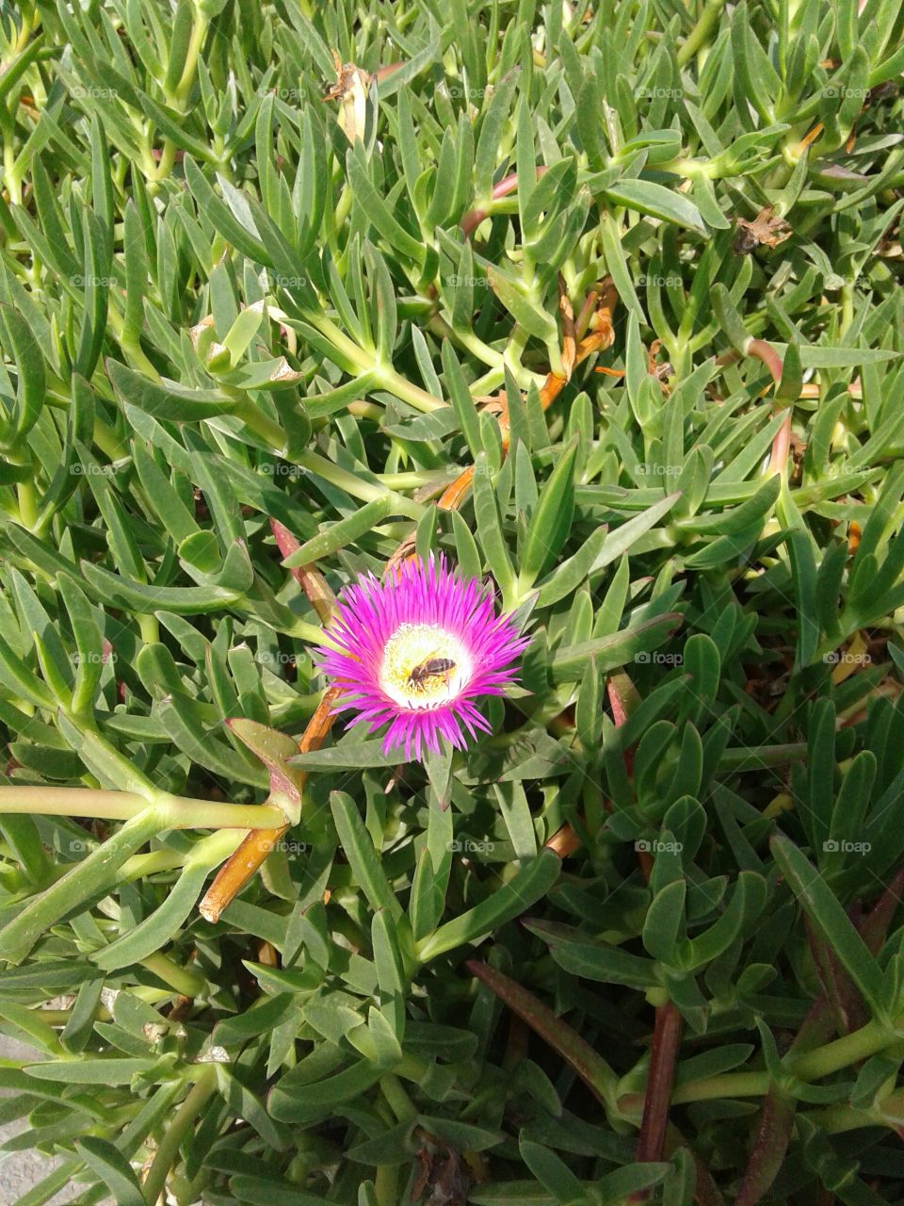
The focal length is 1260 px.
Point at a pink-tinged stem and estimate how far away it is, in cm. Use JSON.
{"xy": [658, 1085], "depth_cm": 36.0}
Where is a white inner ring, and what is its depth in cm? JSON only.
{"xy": [414, 656], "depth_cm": 40.1}
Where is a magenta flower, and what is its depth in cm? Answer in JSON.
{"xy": [418, 654], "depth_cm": 39.9}
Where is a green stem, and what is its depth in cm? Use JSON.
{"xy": [357, 483], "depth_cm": 42.9}
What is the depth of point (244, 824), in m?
0.361
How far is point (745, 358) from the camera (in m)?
0.510
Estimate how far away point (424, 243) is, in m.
0.476
